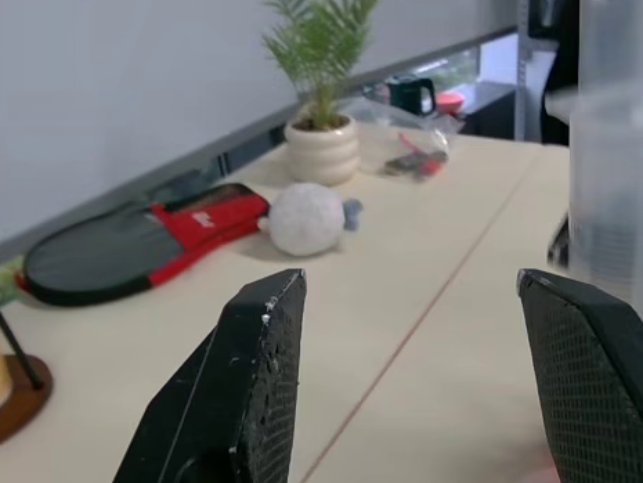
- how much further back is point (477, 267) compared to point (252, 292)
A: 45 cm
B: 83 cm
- A: 45 cm
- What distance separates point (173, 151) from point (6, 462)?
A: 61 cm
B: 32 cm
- A: 61 cm
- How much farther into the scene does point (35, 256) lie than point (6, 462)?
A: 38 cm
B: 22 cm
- B: 22 cm
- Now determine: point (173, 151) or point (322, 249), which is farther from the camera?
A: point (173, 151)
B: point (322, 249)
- A: point (173, 151)
